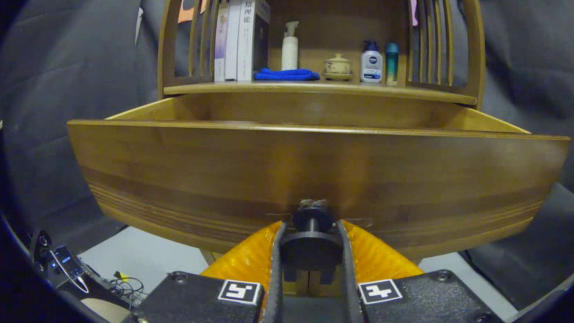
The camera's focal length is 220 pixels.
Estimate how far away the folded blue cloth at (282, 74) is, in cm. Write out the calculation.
Actual size ≈ 15.0 cm
Opposite edges: (255, 74), (318, 74)
Size in the image = 318 - 255 = 63 px
Distance = focal length × actual size / size in the image = 220 × 15.0 / 63 = 52.4 cm
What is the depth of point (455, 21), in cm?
75.0
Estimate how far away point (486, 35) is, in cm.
67.3
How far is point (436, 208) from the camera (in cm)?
14.1
